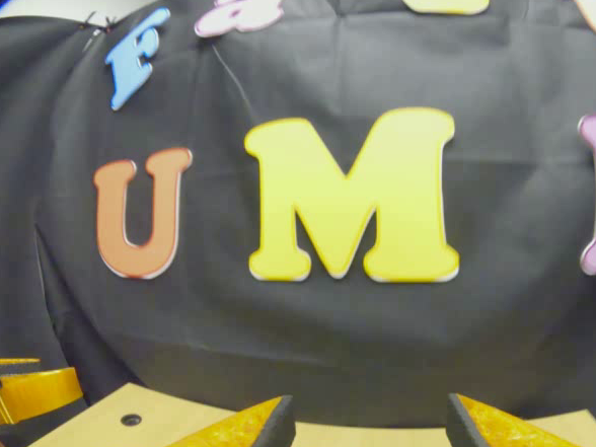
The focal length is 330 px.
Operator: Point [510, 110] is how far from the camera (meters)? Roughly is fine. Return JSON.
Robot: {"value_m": 0.43}
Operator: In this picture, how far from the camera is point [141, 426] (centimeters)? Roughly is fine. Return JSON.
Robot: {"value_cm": 51}
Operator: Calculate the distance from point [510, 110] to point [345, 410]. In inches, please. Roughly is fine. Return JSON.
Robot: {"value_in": 27}
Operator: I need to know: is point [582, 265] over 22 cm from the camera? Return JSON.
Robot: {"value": true}
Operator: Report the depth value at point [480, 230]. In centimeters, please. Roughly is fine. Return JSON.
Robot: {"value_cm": 44}
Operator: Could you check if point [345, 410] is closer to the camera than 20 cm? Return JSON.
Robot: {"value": false}
